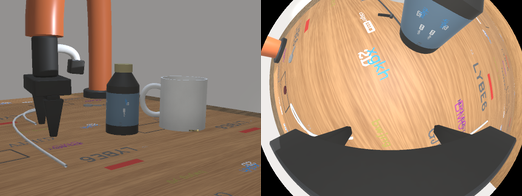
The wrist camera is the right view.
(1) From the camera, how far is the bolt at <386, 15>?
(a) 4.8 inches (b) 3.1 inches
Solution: b
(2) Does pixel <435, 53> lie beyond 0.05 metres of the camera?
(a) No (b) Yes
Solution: b
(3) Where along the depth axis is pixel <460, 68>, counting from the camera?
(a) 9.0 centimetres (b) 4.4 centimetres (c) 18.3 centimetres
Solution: a
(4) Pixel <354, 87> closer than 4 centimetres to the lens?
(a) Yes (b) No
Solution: b
